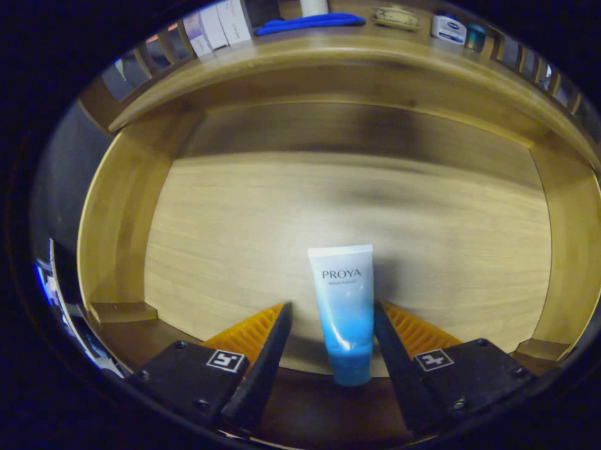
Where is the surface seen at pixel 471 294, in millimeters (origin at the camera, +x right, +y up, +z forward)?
(148, -72, 120)

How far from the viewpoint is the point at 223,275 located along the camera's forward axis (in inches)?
6.64

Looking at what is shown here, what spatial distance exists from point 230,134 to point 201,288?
19.9cm

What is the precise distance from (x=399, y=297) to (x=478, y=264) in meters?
0.085

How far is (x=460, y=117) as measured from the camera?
14.5 cm

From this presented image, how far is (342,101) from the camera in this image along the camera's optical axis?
0.616 ft

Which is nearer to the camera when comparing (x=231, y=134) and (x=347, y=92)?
(x=347, y=92)

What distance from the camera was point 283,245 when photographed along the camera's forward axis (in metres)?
0.166

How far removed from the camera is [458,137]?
15.2 cm

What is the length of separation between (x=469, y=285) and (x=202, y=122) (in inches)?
15.60

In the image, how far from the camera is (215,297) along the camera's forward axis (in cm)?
16.5

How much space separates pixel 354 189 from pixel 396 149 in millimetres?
66

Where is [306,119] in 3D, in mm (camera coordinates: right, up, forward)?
(1, 134, 194)

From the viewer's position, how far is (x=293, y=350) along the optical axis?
0.472ft

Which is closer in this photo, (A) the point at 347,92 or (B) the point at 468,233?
(B) the point at 468,233

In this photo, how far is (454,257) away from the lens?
5.19 inches

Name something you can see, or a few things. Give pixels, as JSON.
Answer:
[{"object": "countertop stand white boxes", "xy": [216, 26]}, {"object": "white-to-blue tube", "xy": [342, 294]}, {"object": "small teal bottle", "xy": [475, 37]}, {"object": "blue label", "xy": [449, 29]}, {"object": "wooden drawer", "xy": [116, 219]}]

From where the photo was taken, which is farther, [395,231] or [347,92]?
[347,92]
